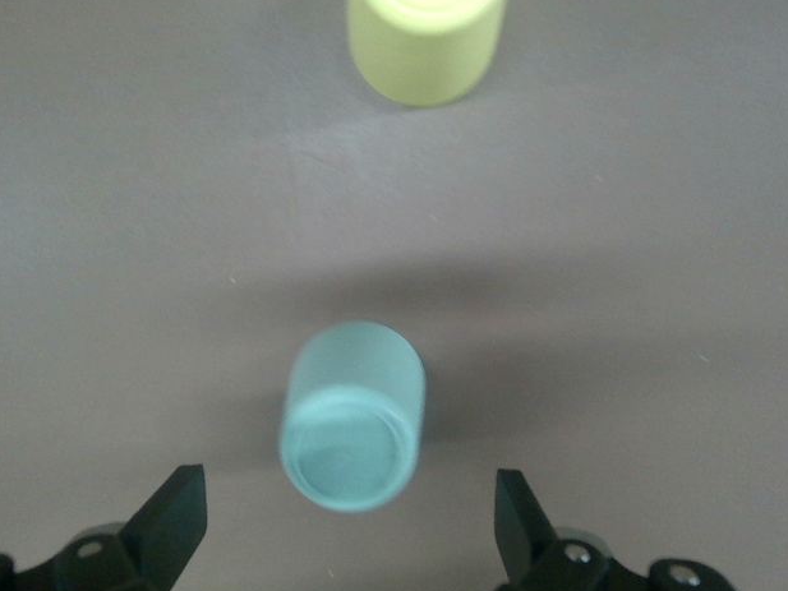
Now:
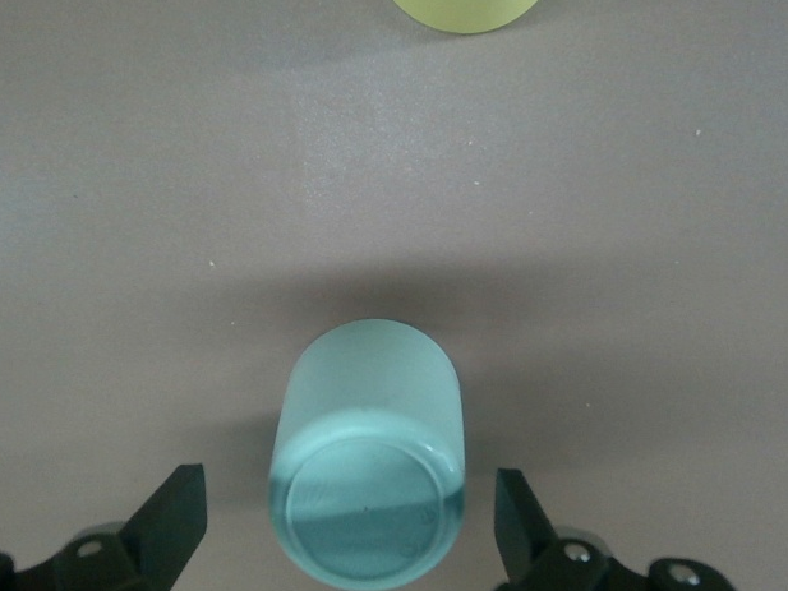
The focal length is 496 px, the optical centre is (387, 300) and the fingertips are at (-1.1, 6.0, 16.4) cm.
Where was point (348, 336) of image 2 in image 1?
[337, 333]
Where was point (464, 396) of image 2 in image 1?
[429, 376]
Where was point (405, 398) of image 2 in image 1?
[375, 378]
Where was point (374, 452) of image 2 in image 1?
[353, 415]
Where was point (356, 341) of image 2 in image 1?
[343, 337]
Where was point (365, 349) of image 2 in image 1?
[349, 343]
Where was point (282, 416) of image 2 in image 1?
[288, 390]
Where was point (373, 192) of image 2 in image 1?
[355, 224]
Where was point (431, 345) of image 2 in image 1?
[400, 340]
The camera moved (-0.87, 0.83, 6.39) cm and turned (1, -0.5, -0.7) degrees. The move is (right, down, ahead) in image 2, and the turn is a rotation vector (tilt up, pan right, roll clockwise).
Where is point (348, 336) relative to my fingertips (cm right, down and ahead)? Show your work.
In image 1: (337, 333)
Lens distortion: small
Corrected for the turn = (337, 333) rotated by (-1, 0.5, 0.7) degrees = (341, 341)
Disparity in x = 341 − 348 = -7 px, too small to triangulate
Estimated depth ≈ 20.0 cm
Right of the camera = (x − centre x) × depth / focal length = (348 − 387) × 20.0 / 496 = -1.6 cm
Down from the camera = (y − centre y) × depth / focal length = (336 − 300) × 20.0 / 496 = 1.5 cm
Offset = (right, down, depth) − fingertips = (-1.6, 1.5, 20.0) − (-1.1, 6.0, 16.4) = (-0.5, -4.5, 3.6) cm
Between the fingers? no
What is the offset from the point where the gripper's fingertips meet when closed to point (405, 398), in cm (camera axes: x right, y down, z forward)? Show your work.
In image 1: (375, 378)
Lens distortion: small
Corrected for the turn = (375, 378) rotated by (-1, 0.5, 0.7) degrees = (378, 387)
Disparity in x = 378 − 405 = -27 px
Pixels from centre = 378 − 387 = -9 px
Depth = (focal length × move right − pixels from centre × move ahead) / disparity = (496 × (-0.87) − (-9) × 6.39) / (-27) = (-431.52 − (-57.51)) / (-27) = -374.01 / (-27) = 13.9 cm
Right of the camera = (x − centre x) × depth / focal length = (405 − 387) × 13.9 / 496 = 0.5 cm
Down from the camera = (y − centre y) × depth / focal length = (398 − 300) × 13.9 / 496 = 2.7 cm
Offset = (right, down, depth) − fingertips = (0.5, 2.7, 13.9) − (-1.1, 6.0, 16.4) = (1.6, -3.3, -2.5) cm
Between the fingers? no
